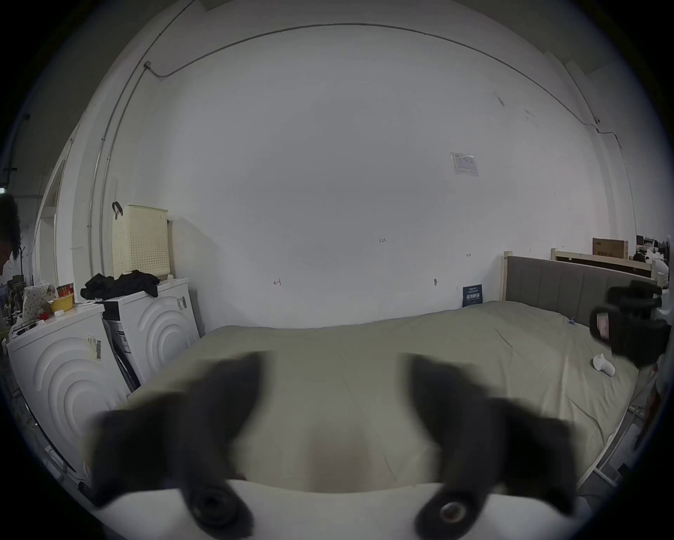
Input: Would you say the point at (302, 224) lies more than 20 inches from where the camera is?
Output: Yes
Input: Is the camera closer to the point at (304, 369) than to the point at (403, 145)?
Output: Yes
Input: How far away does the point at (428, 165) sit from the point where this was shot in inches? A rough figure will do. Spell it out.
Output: Forty-two inches
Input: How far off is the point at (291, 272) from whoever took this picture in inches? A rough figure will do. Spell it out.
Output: Forty-five inches
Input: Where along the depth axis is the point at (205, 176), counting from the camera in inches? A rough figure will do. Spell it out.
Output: Forty-two inches
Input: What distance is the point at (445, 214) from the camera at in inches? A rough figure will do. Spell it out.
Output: Forty-four inches
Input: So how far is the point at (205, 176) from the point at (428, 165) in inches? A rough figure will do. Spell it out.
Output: Fifty-eight inches
